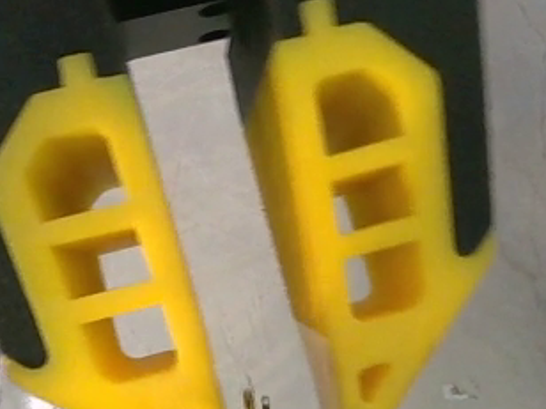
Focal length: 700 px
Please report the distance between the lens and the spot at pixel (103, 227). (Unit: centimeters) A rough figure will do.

9 centimeters or so.

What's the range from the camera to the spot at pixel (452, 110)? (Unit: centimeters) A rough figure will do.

Depth: 9 centimeters.

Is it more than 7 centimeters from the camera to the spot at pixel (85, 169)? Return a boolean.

True

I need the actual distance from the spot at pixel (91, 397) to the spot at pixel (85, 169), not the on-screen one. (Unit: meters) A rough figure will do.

Somewhere around 0.03 meters.

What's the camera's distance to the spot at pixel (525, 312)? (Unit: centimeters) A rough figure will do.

26 centimeters.

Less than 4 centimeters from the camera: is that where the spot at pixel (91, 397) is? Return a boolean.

False

